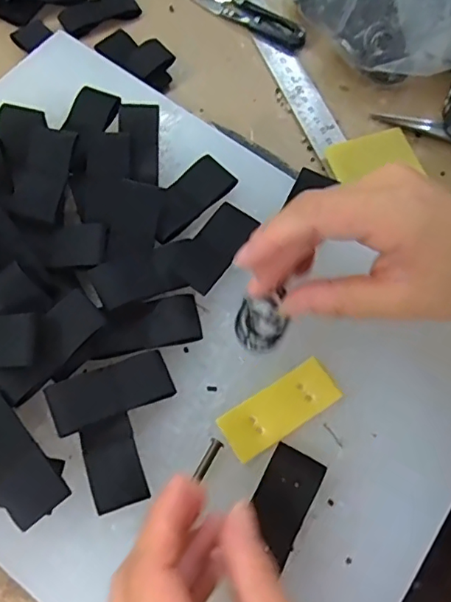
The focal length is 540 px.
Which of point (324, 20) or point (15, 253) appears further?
point (324, 20)

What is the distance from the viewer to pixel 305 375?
0.281m

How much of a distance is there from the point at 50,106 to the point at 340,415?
0.254 metres

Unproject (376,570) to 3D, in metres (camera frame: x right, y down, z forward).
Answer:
(0.070, 0.125, 0.253)

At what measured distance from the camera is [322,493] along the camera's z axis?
10.29 inches

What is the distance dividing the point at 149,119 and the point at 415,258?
19.2 centimetres

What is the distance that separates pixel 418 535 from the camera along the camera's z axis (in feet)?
0.865

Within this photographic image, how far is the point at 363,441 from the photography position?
0.274 metres

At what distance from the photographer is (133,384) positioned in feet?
0.881

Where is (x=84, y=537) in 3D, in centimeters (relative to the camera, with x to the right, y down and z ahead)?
(-6.5, 10.9, 24.9)

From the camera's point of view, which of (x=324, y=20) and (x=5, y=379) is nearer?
(x=5, y=379)

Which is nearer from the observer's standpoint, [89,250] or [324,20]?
[89,250]

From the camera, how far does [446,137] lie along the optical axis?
1.266ft

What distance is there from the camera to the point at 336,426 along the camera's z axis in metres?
0.275

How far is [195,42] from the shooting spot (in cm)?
41.3

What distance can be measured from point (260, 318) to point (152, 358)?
0.060m

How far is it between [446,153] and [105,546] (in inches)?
13.16

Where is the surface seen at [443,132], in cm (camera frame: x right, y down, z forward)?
(15.6, -12.1, 38.7)

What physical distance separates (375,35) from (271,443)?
31.4 cm

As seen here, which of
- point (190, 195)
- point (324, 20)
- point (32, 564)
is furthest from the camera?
point (324, 20)

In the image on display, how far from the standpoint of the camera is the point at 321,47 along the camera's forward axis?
412mm

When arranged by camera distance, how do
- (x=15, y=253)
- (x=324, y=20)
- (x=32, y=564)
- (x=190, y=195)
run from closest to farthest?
1. (x=32, y=564)
2. (x=15, y=253)
3. (x=190, y=195)
4. (x=324, y=20)

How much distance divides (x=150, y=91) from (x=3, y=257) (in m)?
0.151
